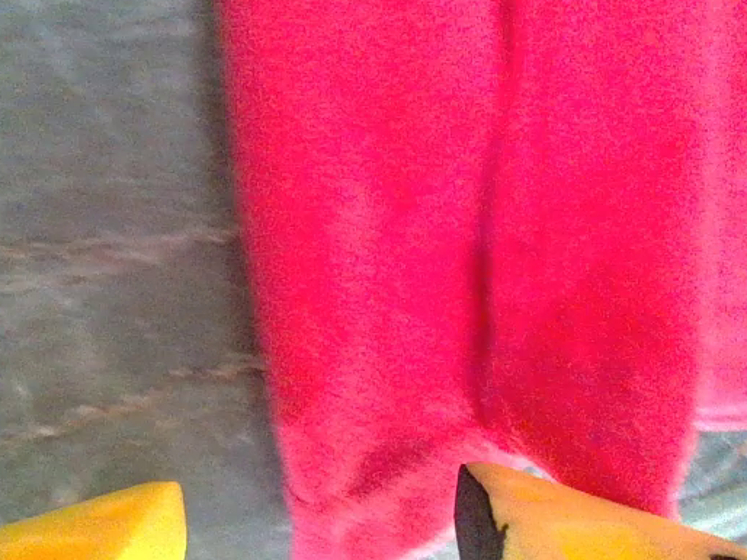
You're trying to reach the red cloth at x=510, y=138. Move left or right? right
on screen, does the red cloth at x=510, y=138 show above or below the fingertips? above
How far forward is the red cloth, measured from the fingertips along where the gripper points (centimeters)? about 2.7 centimeters
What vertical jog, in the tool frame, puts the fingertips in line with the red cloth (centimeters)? up 5.2 centimeters
